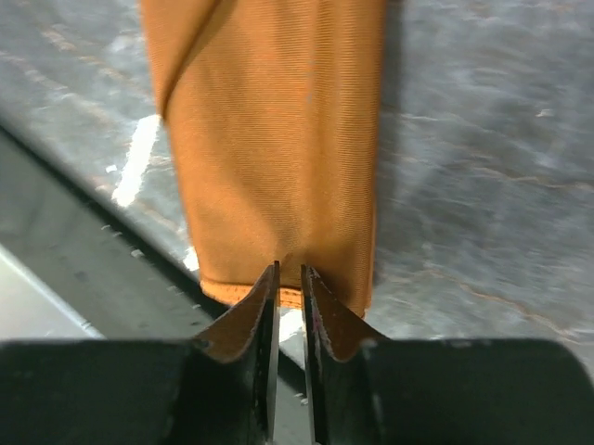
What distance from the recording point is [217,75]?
126 mm

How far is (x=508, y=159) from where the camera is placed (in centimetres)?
11.1

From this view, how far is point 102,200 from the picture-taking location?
21.0cm

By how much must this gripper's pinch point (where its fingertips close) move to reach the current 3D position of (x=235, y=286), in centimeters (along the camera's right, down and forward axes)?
(-2.5, 0.7, 1.2)

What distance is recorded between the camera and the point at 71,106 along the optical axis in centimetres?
18.2

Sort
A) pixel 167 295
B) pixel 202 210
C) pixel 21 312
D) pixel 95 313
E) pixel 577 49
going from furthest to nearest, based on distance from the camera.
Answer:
pixel 21 312
pixel 95 313
pixel 167 295
pixel 202 210
pixel 577 49

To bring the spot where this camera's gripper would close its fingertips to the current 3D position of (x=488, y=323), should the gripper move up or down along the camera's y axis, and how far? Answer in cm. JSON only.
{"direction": "down", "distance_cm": 1.8}

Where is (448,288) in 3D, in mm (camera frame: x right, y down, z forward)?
(60, 25, 140)

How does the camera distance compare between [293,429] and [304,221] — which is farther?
[293,429]

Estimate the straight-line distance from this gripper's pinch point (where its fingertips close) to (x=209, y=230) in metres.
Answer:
0.039

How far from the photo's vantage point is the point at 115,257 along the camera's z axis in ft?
0.753

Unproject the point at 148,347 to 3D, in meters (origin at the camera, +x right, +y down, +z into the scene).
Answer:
(-0.014, 0.012, 0.034)

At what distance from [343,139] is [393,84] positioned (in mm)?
23

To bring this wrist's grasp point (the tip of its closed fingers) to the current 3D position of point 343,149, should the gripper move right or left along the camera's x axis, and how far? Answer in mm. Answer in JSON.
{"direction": "right", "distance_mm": 18}

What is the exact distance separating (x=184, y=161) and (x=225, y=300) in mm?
65

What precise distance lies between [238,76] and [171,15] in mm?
32

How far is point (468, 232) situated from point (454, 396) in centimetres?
10.7

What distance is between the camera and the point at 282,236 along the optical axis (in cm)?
14.3

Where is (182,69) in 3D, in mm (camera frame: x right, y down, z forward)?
(-41, -56, 131)

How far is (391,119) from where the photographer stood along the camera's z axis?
0.393ft

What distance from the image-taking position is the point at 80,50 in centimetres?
16.2

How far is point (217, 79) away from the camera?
0.127 meters

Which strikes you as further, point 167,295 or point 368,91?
point 167,295

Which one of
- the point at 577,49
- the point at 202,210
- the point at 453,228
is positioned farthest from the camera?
the point at 202,210

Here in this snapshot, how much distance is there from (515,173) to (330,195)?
59 millimetres
